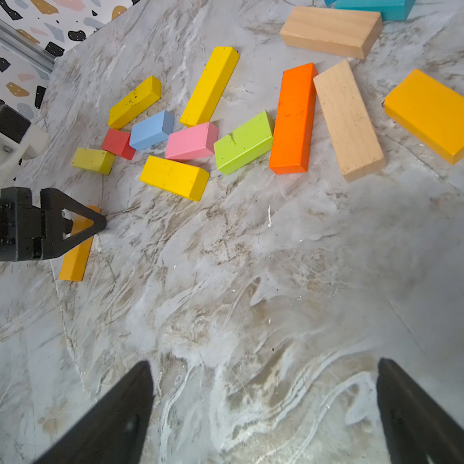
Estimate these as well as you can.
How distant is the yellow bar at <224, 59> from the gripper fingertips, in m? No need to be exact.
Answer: 0.29
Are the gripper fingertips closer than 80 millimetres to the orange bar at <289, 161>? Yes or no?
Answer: no
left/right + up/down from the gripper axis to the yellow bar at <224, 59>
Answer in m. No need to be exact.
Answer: left by 0.05, up by 0.10
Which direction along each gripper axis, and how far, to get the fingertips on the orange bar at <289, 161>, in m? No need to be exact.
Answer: right by 0.02, up by 0.03, forward by 0.15
